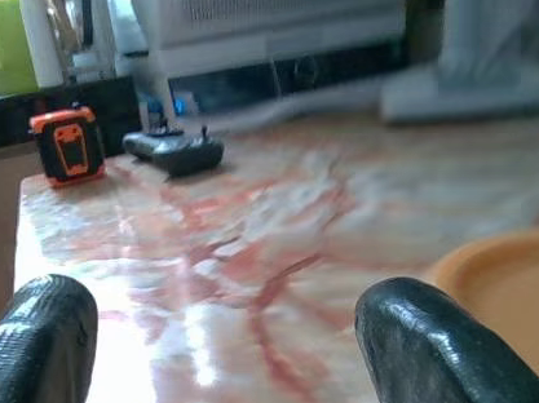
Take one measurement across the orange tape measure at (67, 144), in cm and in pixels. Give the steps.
True span ≈ 7.8 cm
Opposite edges: (38, 153), (99, 136)
Span in pixels = √((99 − 38)² + (153 − 136)²) = 63 px
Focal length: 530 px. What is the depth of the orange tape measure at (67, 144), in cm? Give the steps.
Depth = focal length × true span ÷ span in pixels = 530 × 7.8 ÷ 63 = 65.6 cm
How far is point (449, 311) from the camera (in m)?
0.083
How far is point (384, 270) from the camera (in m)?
0.325
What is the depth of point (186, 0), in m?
0.811
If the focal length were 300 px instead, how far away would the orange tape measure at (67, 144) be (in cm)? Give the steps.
Depth = focal length × true span ÷ span in pixels = 300 × 7.8 ÷ 63 = 37.1 cm
